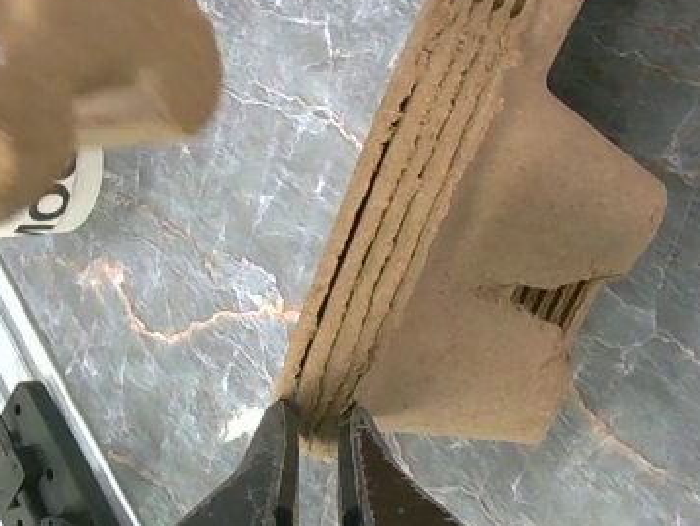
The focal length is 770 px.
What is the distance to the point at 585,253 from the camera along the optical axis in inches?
5.68

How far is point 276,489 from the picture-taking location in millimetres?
100

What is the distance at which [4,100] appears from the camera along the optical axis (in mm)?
87

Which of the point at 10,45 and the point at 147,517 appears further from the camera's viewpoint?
the point at 147,517

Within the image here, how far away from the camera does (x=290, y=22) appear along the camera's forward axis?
0.274 meters

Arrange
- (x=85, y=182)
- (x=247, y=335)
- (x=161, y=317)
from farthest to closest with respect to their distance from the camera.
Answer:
(x=85, y=182)
(x=161, y=317)
(x=247, y=335)

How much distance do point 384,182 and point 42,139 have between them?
55 mm

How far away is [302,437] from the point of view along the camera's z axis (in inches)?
5.65

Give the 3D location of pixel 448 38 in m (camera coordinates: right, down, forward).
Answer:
(0.016, -0.036, 0.128)

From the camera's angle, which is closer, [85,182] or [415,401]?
[415,401]

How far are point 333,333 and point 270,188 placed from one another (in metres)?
0.151

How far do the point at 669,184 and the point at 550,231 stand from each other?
0.069 m

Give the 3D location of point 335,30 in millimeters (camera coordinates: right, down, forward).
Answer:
(-5, -77, 261)

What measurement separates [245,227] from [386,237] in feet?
0.538

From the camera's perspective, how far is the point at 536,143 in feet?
0.432

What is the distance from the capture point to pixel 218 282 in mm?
293

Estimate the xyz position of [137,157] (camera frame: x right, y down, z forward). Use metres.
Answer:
(-0.090, -0.044, 0.327)

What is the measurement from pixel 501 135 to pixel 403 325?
0.036 metres

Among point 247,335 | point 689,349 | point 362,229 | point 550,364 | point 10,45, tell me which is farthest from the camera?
point 247,335

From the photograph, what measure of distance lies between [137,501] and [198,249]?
0.114m

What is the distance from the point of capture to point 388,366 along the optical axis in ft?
0.443

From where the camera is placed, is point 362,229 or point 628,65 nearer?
point 362,229

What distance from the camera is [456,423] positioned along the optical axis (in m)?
0.152
